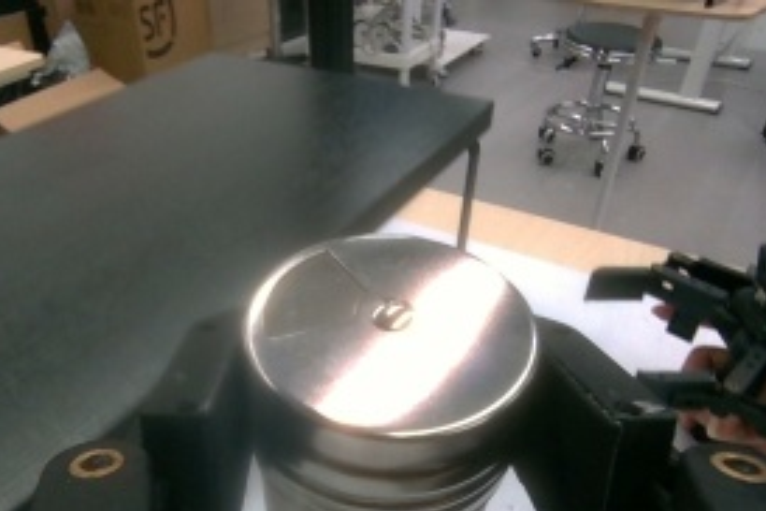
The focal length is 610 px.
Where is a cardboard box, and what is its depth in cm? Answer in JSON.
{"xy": [144, 35], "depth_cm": 230.7}
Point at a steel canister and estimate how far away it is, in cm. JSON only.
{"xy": [388, 329], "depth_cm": 7.3}
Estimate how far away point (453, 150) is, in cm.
29.6
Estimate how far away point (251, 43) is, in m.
3.09
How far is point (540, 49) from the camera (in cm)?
323.2
